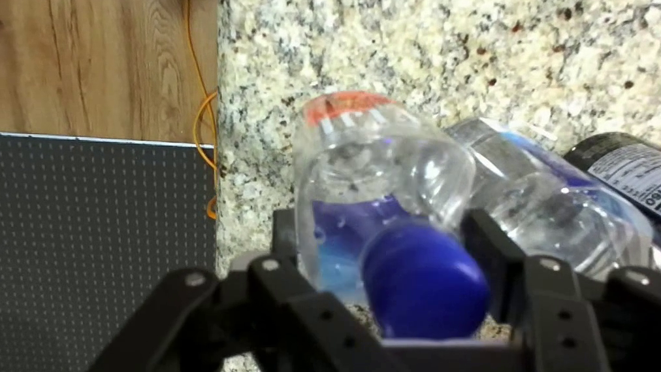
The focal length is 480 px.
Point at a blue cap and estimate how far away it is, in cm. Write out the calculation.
Pixel: (426, 287)
Opposite edges: (363, 280), (485, 280)
Apparent size = 485 - 363 = 122 px
True size ≈ 3.2 cm
Depth = focal length * true size / apparent size = 480 * 3.2 / 122 = 12.6 cm
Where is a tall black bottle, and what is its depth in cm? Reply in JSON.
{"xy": [656, 178], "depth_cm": 23.1}
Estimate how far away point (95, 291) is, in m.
1.332
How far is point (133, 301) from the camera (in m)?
1.344
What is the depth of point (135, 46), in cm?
110.4
